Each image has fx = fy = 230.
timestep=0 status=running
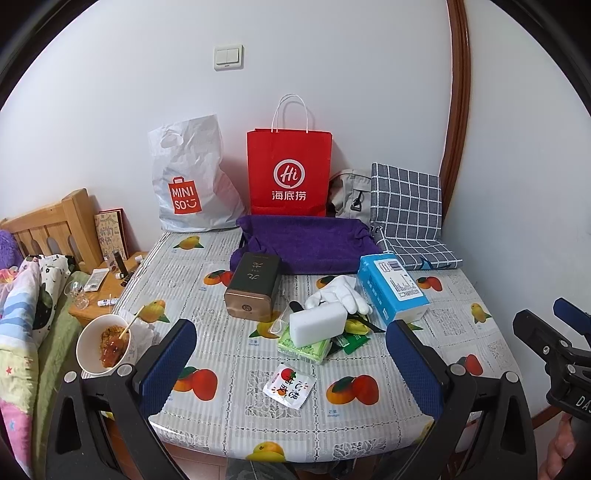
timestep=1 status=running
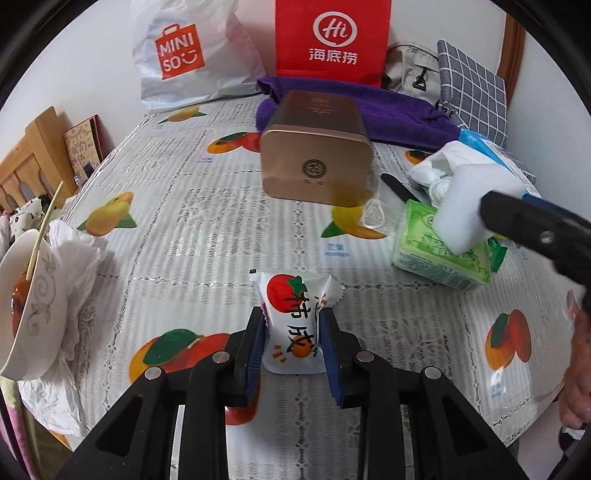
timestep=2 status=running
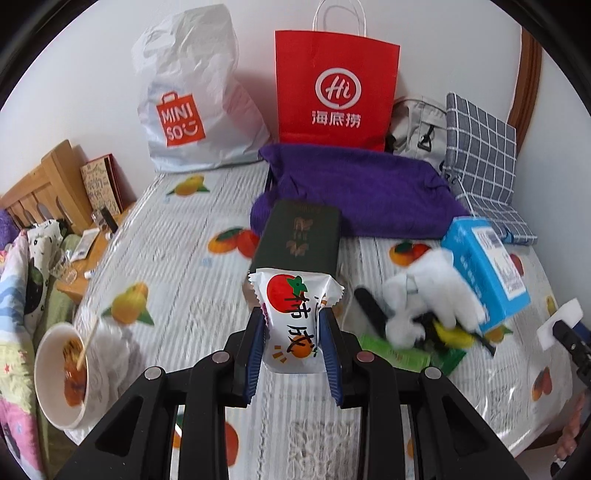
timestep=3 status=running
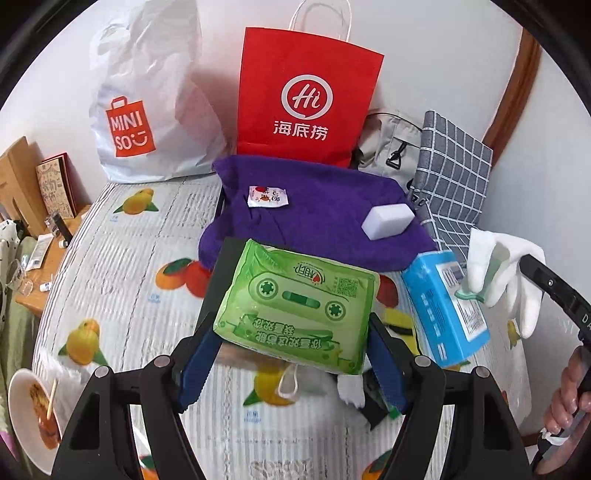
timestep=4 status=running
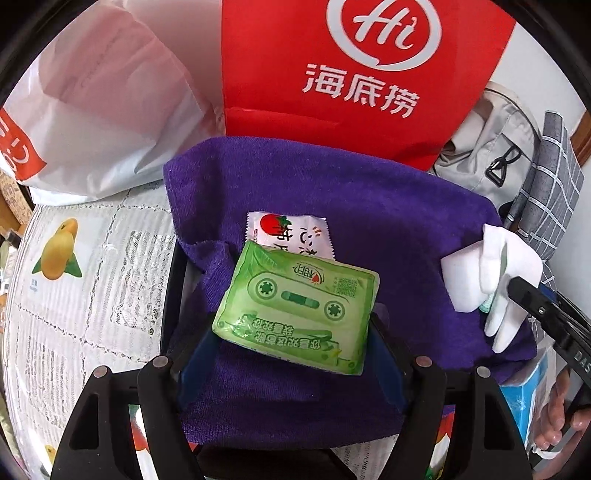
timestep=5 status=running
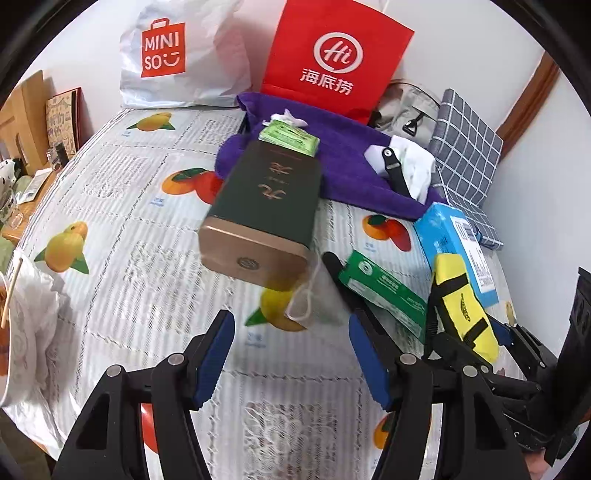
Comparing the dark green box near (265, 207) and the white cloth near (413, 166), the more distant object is the white cloth.
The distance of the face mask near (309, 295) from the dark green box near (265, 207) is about 9.1 centimeters.
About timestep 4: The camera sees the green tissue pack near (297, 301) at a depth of 10.1 centimeters.
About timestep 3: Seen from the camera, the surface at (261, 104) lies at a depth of 31.6 centimeters.
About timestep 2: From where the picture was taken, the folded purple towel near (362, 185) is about 37.8 centimeters away.
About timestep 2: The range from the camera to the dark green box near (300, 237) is 22.0 centimeters.
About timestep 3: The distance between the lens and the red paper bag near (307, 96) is 30.6 centimeters.
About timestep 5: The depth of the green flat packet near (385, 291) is 21.4 centimeters.
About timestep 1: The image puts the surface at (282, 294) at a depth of 11.6 centimeters.
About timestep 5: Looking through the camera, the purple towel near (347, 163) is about 32.8 centimeters away.
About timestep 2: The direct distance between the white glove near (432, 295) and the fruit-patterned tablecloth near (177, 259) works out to 30.6 centimeters.
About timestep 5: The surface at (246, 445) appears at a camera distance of 12.5 centimeters.
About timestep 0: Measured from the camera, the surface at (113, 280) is 66.2 centimeters away.
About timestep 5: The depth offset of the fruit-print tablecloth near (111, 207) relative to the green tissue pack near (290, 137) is -8.0 centimeters.
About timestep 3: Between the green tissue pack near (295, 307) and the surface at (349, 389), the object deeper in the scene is the surface at (349, 389).
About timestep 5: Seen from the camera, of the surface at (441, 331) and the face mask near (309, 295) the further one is the face mask near (309, 295).
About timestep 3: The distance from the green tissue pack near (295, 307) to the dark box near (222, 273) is 12.4 centimeters.
